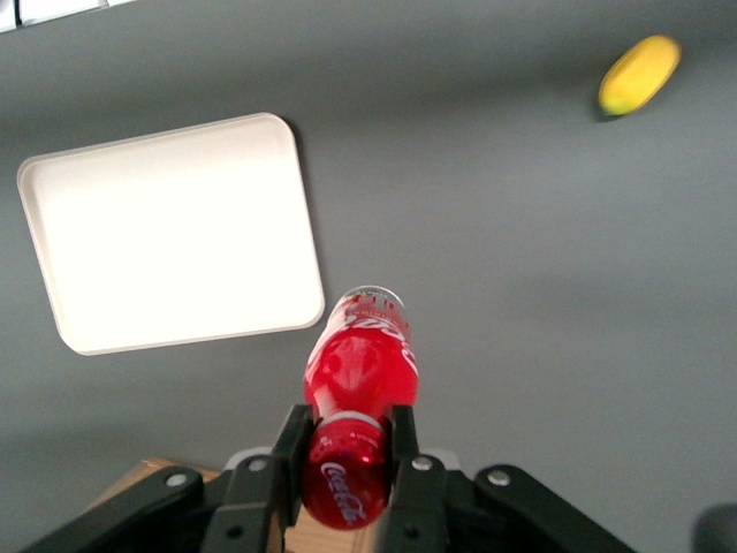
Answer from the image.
**Is a bottle visible?**
yes

